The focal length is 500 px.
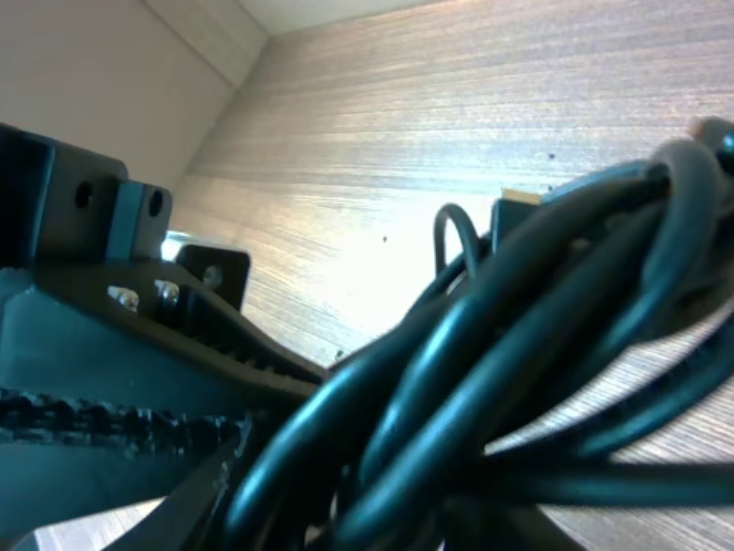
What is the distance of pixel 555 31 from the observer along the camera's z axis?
445mm

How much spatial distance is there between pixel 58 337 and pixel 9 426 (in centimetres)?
2.1

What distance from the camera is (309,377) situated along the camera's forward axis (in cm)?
12.1

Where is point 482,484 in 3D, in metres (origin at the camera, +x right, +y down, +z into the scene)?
(0.016, 0.029, 0.069)

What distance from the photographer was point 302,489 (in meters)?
0.077

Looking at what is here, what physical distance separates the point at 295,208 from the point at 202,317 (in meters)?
0.445

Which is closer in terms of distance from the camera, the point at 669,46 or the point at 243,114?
the point at 669,46

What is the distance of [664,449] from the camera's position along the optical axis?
0.857 feet

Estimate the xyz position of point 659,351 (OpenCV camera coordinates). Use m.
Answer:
(0.165, 0.043, 0.282)

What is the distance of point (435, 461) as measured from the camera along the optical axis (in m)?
0.068

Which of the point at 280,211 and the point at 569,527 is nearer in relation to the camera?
the point at 569,527

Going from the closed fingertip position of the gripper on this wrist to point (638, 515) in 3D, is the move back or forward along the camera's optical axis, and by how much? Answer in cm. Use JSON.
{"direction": "forward", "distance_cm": 16.1}

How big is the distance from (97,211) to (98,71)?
2.316ft

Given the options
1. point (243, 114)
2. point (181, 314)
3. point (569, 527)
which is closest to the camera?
point (181, 314)

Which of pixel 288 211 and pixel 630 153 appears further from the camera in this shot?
pixel 288 211

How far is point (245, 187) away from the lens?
66.3 centimetres

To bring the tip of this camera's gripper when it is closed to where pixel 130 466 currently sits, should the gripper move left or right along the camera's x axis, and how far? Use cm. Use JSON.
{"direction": "left", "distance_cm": 4.3}

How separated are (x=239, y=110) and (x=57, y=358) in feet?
2.510

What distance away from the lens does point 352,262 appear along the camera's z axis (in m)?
0.469

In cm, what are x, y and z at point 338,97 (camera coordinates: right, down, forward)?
(-3.6, -22.4, 62.0)

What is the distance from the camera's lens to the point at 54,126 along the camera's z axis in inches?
26.51

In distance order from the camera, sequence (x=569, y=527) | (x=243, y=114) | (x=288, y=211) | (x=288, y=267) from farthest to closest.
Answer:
1. (x=243, y=114)
2. (x=288, y=211)
3. (x=288, y=267)
4. (x=569, y=527)

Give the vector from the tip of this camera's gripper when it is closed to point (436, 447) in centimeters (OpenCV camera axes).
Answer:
(1.3, -1.1, -2.6)

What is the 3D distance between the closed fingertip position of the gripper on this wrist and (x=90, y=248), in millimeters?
83

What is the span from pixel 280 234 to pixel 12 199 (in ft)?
1.506

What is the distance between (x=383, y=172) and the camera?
1.644 feet

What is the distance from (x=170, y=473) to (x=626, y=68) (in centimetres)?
42.1
